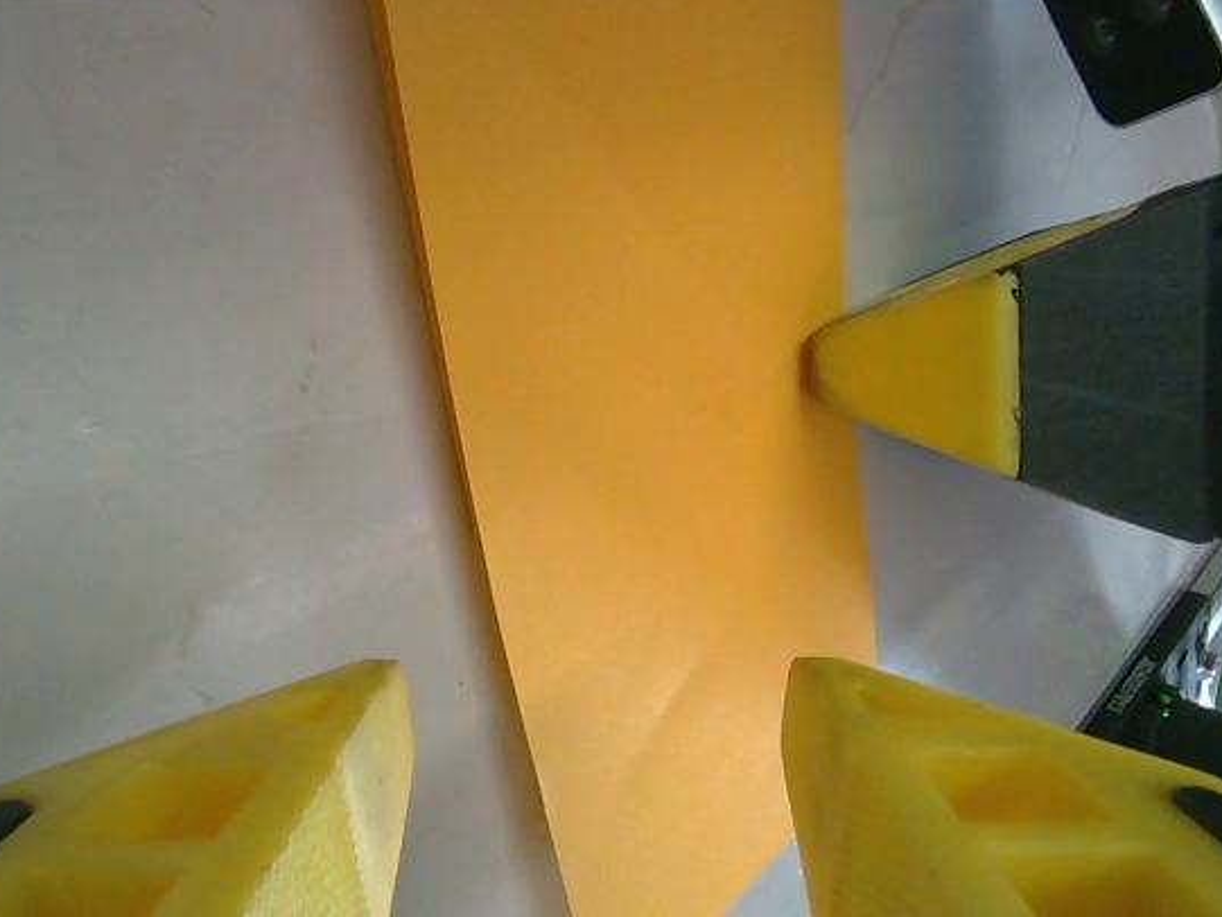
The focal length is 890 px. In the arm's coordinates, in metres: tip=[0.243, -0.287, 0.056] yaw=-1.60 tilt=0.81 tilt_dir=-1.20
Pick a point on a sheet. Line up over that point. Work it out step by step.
Sheet: at (624, 283)
Where the gripper would land: (397, 596)
Offset right in the picture ≈ 0.043 m
Offset up in the picture ≈ 0.040 m
Picture right, in the arm's axes = (cos(yaw), sin(yaw)) = (cos(-1.60), sin(-1.60)) = (-0.029, -1.000)
Picture up, in the arm's axes = (-sin(yaw), cos(yaw)) = (1.000, -0.029)
Move = offset right × picture right + offset up × picture up = 0.043 × (-0.029, -1.000) + 0.040 × (1.000, -0.029) = (0.039, -0.044) m
Target = tip + move = (0.243, -0.287) + (0.039, -0.044) = (0.282, -0.331) m
Length of the move = √(0.039² + (-0.044)²) = 0.059 m
Lined up already (within 0.02 m)? 0.059 ≥ 0.02, so no
